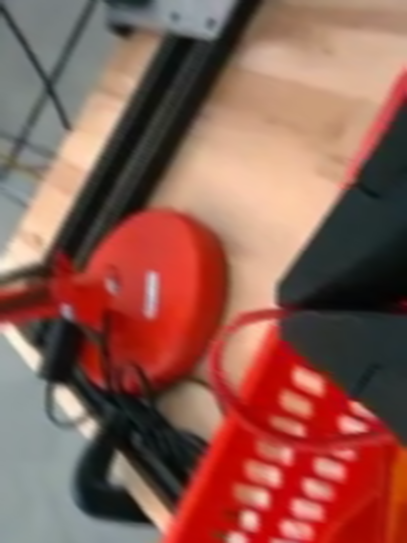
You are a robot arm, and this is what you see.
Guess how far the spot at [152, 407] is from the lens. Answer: 42.8 cm
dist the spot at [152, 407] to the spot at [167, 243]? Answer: 12.1 cm
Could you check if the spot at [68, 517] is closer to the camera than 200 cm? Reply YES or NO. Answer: YES
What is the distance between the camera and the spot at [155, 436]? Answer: 41.1 cm
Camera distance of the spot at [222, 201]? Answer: 47.8 cm
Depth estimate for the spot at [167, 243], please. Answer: 45.8 cm
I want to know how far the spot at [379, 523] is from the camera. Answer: 16.5 cm
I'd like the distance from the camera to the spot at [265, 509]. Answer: 16.4 cm
